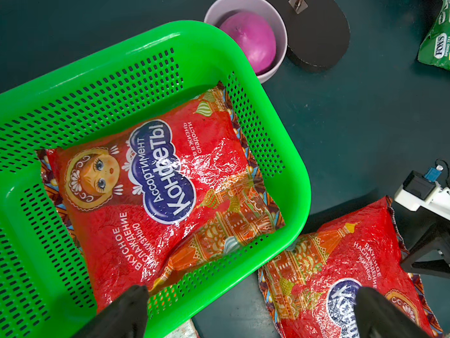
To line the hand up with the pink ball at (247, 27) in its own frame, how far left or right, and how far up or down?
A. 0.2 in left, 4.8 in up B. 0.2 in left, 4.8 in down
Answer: A. 0.2 in left, 4.8 in up
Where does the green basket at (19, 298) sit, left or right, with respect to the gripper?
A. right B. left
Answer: B. left
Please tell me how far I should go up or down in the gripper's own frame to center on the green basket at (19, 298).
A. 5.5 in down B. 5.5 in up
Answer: A. 5.5 in down
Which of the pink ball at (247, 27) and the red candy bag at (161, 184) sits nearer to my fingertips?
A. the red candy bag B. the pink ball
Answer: A. the red candy bag
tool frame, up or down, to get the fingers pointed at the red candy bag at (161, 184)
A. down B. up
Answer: A. down
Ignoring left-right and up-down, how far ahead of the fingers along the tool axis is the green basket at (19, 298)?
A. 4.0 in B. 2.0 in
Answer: A. 4.0 in
